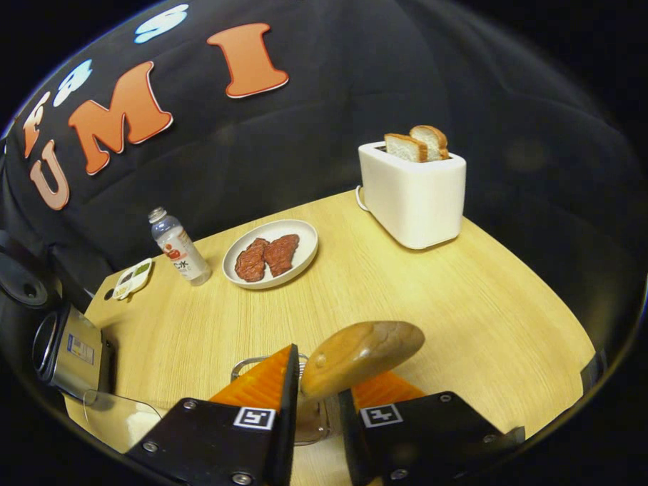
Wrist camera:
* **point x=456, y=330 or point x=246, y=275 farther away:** Point x=246, y=275.
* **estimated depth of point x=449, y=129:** 0.558 m.
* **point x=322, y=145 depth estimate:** 0.551 m.
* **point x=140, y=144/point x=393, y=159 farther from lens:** Point x=140, y=144.
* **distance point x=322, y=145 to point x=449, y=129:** 0.413 m.
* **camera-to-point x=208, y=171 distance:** 0.527 m.
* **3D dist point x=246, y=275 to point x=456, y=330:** 0.346 m.
